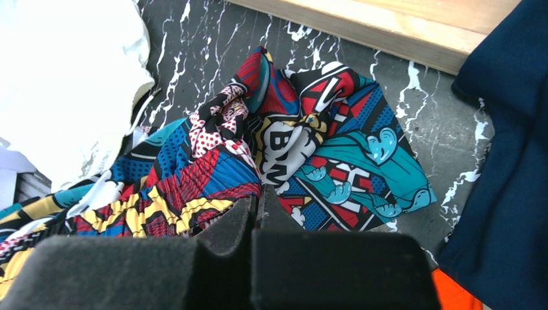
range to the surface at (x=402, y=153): 0.260 meters
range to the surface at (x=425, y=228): 0.253 meters
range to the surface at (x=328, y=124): 0.281 meters
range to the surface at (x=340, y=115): 0.288 meters
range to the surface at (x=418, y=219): 0.256 meters
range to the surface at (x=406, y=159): 0.257 meters
